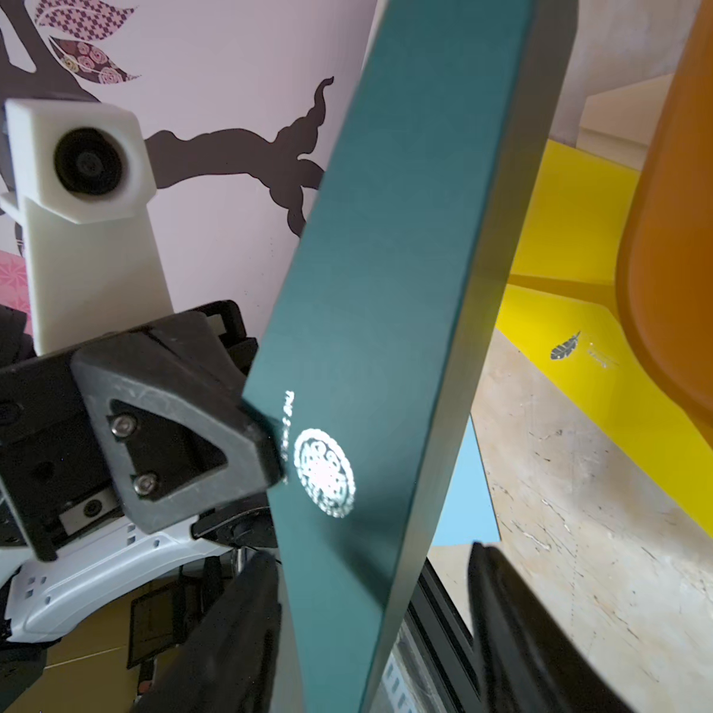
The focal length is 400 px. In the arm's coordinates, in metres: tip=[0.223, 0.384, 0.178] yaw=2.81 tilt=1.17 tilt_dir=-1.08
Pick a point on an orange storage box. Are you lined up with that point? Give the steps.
Orange storage box: at (694, 321)
Spot straight below the gripper: (381, 570)
Offset right in the image ≈ 0.026 m
Offset up in the image ≈ 0.068 m
Image right, in the arm's axes = (cos(yaw), sin(yaw)) = (cos(2.81), sin(2.81)) = (-0.946, 0.326)
Image up, in the arm's axes = (-sin(yaw), cos(yaw)) = (-0.326, -0.946)
Move = offset right · image right + offset up · image up = 0.026 · (-0.946, 0.326) + 0.068 · (-0.326, -0.946) = (-0.047, -0.056) m
Target = tip + move = (0.223, 0.384) + (-0.047, -0.056) = (0.176, 0.328) m
Distance to move = √((-0.047)² + (-0.056)²) = 0.073 m
Lined up (within 0.02 m)? 0.073 ≥ 0.02, so no
